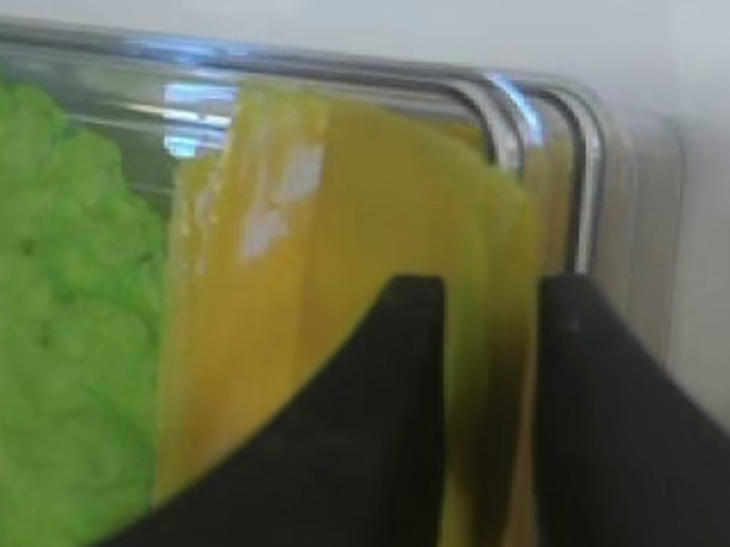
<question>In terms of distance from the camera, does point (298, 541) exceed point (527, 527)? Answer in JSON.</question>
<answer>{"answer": false}</answer>
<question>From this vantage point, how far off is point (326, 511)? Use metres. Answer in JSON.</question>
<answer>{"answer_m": 0.074}</answer>
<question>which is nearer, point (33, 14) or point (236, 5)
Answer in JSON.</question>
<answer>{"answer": "point (236, 5)"}</answer>
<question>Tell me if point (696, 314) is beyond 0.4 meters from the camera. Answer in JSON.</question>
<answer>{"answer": false}</answer>
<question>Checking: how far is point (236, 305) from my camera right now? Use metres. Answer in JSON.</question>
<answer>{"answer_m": 0.186}</answer>
